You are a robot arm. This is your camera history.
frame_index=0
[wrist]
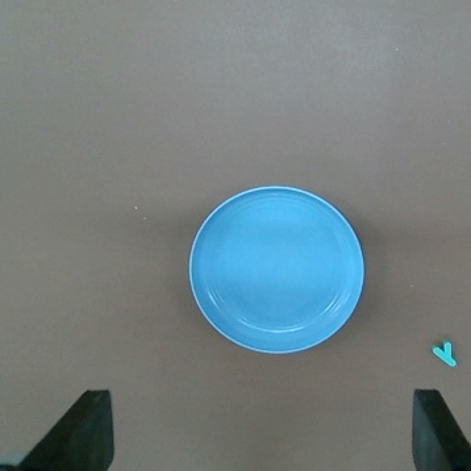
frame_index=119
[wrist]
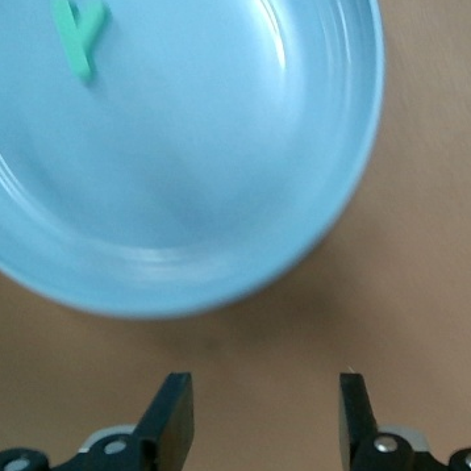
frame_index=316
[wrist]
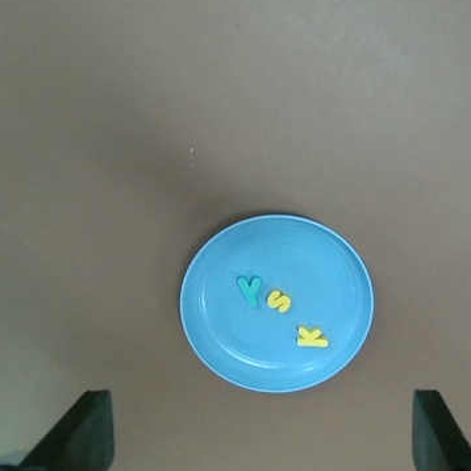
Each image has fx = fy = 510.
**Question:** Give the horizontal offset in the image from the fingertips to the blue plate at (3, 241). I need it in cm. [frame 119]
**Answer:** Left: 11.3 cm.

